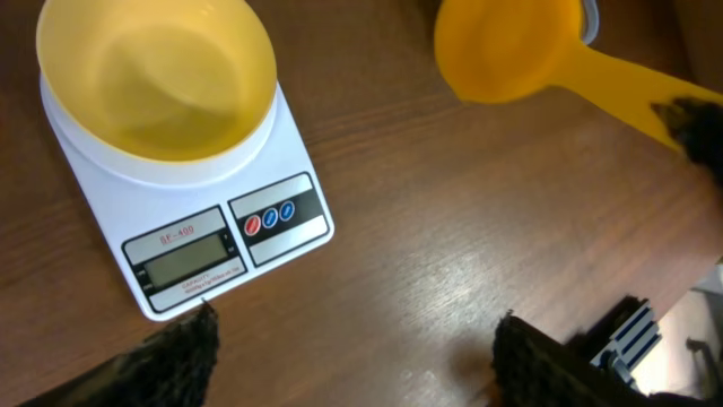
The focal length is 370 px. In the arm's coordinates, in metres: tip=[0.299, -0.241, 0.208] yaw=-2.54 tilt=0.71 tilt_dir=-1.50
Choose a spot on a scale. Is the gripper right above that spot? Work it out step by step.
Scale: pixel (207, 221)
Spot straight below the gripper: (251, 280)
Gap right in the image ≈ -0.035 m
Gap up in the image ≈ 0.045 m
Image right, in the arm's axes = (cos(yaw), sin(yaw)) = (cos(-2.54), sin(-2.54)) = (-0.824, -0.566)
Image up, in the arm's axes = (-sin(yaw), cos(yaw)) = (0.566, -0.824)
Move = gap right × image right + gap up × image up = -0.035 × (-0.824, -0.566) + 0.045 × (0.566, -0.824) = (0.054, -0.017) m
Goal = tip + move = (0.299, -0.241) + (0.054, -0.017) = (0.353, -0.258) m
Distance to move = √(0.054² + (-0.017)²) = 0.057 m
Lined up (within 0.02 m)? 0.057 ≥ 0.02, so no
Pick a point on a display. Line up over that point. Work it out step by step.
Display: pixel (205, 252)
Spot straight below the gripper: (251, 280)
Gap right in the image ≈ -0.035 m
Gap up in the image ≈ 0.022 m
Image right, in the arm's axes = (cos(yaw), sin(yaw)) = (cos(-2.54), sin(-2.54)) = (-0.824, -0.566)
Image up, in the arm's axes = (-sin(yaw), cos(yaw)) = (0.566, -0.824)
Move = gap right × image right + gap up × image up = -0.035 × (-0.824, -0.566) + 0.022 × (0.566, -0.824) = (0.041, 0.002) m
Goal = tip + move = (0.299, -0.241) + (0.041, 0.002) = (0.340, -0.239) m
Distance to move = √(0.041² + 0.002²) = 0.041 m
Lined up before the move (within 0.02 m)? 0.041 ≥ 0.02, so no
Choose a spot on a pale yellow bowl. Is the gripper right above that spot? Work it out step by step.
Pale yellow bowl: pixel (159, 66)
Spot straight below the gripper: (251, 280)
Gap right in the image ≈ -0.072 m
Gap up in the image ≈ 0.144 m
Image right, in the arm's axes = (cos(yaw), sin(yaw)) = (cos(-2.54), sin(-2.54)) = (-0.824, -0.566)
Image up, in the arm's axes = (-sin(yaw), cos(yaw)) = (0.566, -0.824)
Move = gap right × image right + gap up × image up = -0.072 × (-0.824, -0.566) + 0.144 × (0.566, -0.824) = (0.141, -0.078) m
Goal = tip + move = (0.299, -0.241) + (0.141, -0.078) = (0.440, -0.319) m
Distance to move = √(0.141² + (-0.078)²) = 0.161 m
Lined up (within 0.02 m)? 0.161 ≥ 0.02, so no
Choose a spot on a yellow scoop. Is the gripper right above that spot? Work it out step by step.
Yellow scoop: pixel (511, 50)
Spot straight below the gripper: (251, 280)
Gap right in the image ≈ 0.088 m
Gap up in the image ≈ 0.116 m
Image right, in the arm's axes = (cos(yaw), sin(yaw)) = (cos(-2.54), sin(-2.54)) = (-0.824, -0.566)
Image up, in the arm's axes = (-sin(yaw), cos(yaw)) = (0.566, -0.824)
Move = gap right × image right + gap up × image up = 0.088 × (-0.824, -0.566) + 0.116 × (0.566, -0.824) = (-0.007, -0.145) m
Goal = tip + move = (0.299, -0.241) + (-0.007, -0.145) = (0.292, -0.386) m
Distance to move = √((-0.007)² + (-0.145)²) = 0.145 m
Lined up (within 0.02 m)? 0.145 ≥ 0.02, so no
